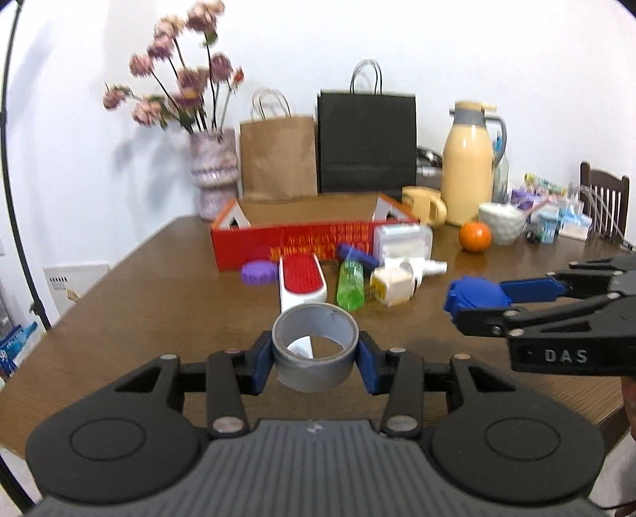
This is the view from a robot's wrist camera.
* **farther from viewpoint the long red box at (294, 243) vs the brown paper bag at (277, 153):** The brown paper bag.
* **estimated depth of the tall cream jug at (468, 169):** 60.6 cm.
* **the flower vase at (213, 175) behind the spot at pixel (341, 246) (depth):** 28.1 cm.
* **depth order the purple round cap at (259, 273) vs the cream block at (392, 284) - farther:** The purple round cap.
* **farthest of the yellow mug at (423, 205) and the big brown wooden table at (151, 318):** The yellow mug.
